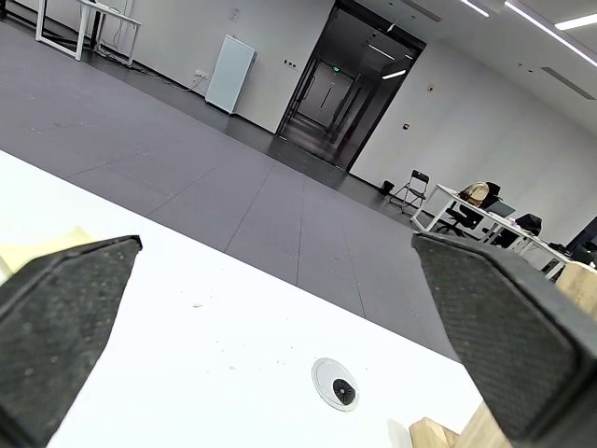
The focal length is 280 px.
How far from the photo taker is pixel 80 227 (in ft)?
1.16

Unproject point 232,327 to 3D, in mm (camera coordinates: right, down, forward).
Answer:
(-72, 110, 332)

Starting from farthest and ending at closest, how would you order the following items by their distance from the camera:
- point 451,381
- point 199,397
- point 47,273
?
1. point 451,381
2. point 199,397
3. point 47,273

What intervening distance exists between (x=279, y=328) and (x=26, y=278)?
0.33 metres

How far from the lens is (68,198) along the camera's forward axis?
1.272 feet

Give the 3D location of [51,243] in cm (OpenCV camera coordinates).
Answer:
(-26.9, 1.1, 31.4)

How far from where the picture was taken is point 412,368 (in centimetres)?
41.9

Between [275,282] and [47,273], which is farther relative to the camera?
[275,282]

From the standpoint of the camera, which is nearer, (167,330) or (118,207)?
(167,330)

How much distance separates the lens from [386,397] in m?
0.35

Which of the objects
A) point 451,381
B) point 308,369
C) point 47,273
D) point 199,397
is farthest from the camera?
point 451,381

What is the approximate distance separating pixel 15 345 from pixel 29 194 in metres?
0.43

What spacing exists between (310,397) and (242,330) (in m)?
0.10

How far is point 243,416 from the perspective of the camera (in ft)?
0.84

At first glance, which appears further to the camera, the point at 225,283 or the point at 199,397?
the point at 225,283

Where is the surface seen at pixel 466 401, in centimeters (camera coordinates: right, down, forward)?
(25.3, 24.5, 41.3)

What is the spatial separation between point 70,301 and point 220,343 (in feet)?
0.87

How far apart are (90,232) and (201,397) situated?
246 millimetres

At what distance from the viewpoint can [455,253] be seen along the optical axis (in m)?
0.07

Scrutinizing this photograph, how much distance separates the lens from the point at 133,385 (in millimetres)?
237

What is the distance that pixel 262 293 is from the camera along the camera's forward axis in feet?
1.33

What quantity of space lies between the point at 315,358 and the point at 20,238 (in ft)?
1.17

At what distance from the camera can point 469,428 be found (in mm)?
279
